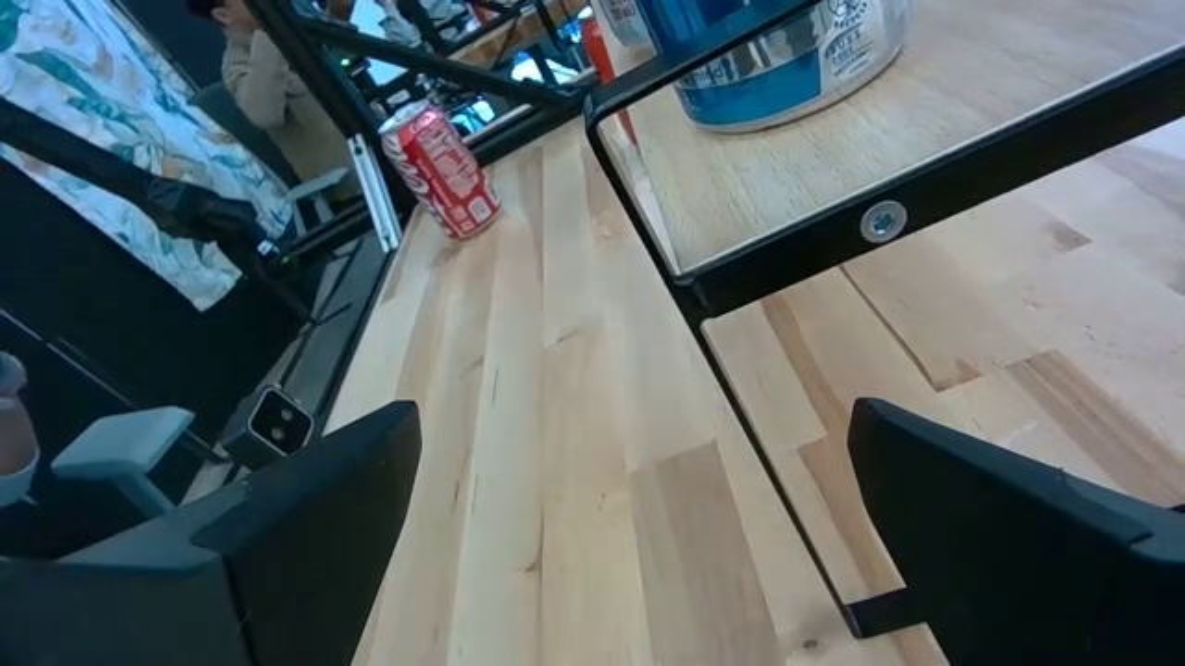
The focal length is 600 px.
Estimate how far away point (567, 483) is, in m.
0.301
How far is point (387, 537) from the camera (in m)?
0.093
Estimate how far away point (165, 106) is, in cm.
299.7
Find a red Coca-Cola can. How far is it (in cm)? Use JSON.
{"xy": [430, 156], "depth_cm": 55.9}
